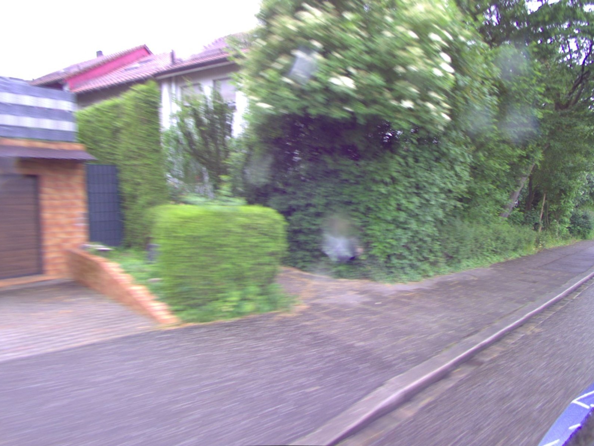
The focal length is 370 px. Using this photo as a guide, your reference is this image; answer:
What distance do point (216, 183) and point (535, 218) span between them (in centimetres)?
1693

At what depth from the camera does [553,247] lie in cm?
1640

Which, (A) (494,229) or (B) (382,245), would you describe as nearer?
(B) (382,245)

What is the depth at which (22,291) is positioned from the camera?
6.26 m

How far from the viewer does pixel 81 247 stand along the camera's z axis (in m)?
7.75

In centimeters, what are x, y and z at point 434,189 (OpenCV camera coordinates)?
(262, -61, 707)

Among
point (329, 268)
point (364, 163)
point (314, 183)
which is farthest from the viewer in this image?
point (329, 268)

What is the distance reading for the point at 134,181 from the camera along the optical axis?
7.75 metres

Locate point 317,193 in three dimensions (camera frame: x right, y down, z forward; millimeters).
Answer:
(415, -579, 7368)

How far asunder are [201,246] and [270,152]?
12.9ft

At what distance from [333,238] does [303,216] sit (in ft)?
3.08

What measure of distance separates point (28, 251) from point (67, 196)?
1.28 m

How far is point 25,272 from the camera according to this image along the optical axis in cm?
735

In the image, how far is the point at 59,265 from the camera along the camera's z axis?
7.53 meters

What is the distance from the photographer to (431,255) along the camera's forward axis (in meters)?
8.21

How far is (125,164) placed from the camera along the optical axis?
799cm

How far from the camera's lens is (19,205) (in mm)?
7241

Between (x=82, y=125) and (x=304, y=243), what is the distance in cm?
634

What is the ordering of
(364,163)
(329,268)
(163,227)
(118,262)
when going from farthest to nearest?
(329,268) > (364,163) > (118,262) > (163,227)

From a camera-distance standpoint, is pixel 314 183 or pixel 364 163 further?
pixel 314 183

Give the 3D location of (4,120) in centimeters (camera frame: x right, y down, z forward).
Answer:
(-553, -187, 683)

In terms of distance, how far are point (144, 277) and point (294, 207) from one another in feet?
13.3

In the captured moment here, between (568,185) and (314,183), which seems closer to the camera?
(314,183)
